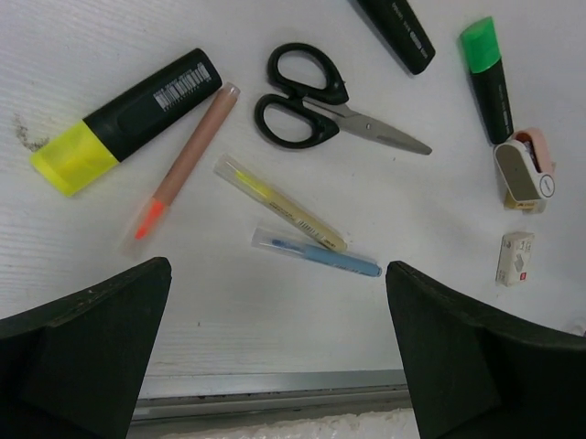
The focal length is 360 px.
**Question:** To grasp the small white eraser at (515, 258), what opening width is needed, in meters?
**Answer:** 0.030m

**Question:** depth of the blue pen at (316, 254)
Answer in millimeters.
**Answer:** 268mm

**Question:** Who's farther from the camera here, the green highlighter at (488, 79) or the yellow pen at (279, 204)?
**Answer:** the green highlighter

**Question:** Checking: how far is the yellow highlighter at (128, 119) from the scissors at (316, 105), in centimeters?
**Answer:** 11.7cm

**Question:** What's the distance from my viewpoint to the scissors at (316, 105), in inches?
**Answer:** 9.4in

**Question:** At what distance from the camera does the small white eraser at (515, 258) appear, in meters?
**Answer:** 0.369m

